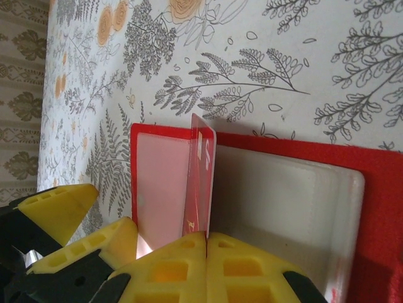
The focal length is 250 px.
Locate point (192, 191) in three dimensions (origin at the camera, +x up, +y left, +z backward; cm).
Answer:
(-1.9, 0.5, -11.9)

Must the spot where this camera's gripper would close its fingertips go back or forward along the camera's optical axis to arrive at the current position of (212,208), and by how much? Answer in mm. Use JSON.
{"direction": "forward", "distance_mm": 31}

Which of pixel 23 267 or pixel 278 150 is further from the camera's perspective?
pixel 23 267

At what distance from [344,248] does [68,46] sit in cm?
43.3

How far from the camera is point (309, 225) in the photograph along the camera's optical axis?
0.088m

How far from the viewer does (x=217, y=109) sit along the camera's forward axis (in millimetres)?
127

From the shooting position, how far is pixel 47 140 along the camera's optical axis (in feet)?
1.558

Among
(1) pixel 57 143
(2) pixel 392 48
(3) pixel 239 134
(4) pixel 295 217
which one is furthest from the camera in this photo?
(1) pixel 57 143

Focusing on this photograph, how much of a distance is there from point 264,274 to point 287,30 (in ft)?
0.295

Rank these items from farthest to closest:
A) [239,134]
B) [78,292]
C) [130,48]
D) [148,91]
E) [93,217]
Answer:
[93,217], [130,48], [148,91], [78,292], [239,134]

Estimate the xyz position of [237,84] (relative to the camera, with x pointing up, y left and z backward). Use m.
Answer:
(0.032, -0.016, -0.117)

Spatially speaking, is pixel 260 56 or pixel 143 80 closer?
pixel 260 56

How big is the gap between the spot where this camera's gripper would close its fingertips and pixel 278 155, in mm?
45

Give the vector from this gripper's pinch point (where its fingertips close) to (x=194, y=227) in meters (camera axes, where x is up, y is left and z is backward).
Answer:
(0.002, 0.005, -0.016)

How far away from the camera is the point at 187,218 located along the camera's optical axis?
0.123 metres

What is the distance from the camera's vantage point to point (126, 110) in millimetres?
208

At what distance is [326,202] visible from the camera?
8.4 cm

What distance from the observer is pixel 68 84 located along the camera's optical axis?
14.32 inches

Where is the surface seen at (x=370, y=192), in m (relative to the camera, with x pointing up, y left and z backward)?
(-0.013, -0.051, -0.074)

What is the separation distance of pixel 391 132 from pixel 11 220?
0.259 metres

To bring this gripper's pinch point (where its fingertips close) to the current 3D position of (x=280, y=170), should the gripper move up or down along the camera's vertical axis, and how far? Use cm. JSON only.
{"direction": "up", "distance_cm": 2.8}

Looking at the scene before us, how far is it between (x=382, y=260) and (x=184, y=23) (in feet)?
0.496

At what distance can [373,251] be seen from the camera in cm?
7.3

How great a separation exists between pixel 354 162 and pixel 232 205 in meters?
0.055

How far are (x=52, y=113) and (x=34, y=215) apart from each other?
29.1 centimetres

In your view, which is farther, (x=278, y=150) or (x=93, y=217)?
(x=93, y=217)

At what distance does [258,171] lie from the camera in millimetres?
106
